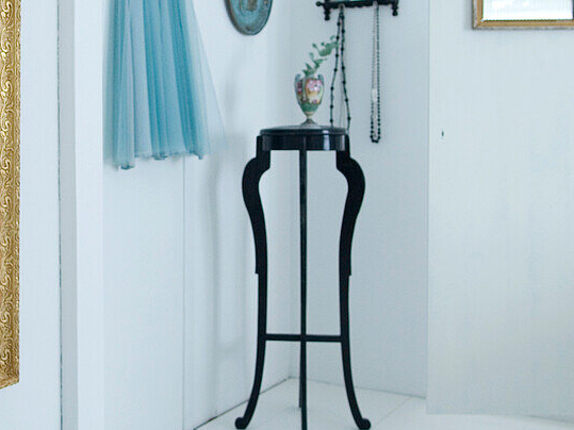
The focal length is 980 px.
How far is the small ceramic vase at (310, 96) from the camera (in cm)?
348.4
